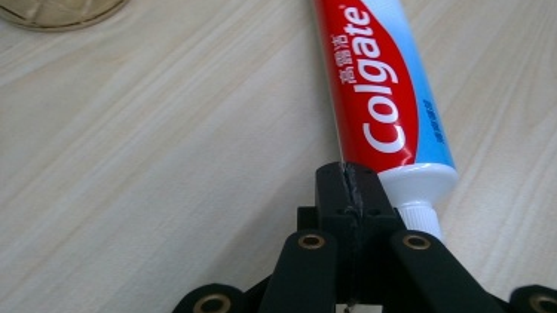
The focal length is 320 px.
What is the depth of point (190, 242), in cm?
12.0
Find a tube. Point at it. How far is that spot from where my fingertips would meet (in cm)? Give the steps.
Where the fingertips would meet: at (342, 189), depth ≈ 11.4 cm
Tube: at (392, 137), depth ≈ 9.5 cm
Forward = object depth − fingertip depth = 9.5 − 11.4 = -1.9 cm
Right of the fingertips ≈ 1.3 cm
Down from the fingertips ≈ -1.7 cm
Distance = √(forward² + right² + down²) = √((-1.9)² + 1.3² + (-1.7)²) = 2.9 cm
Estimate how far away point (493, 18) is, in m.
0.184
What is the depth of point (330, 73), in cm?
13.5
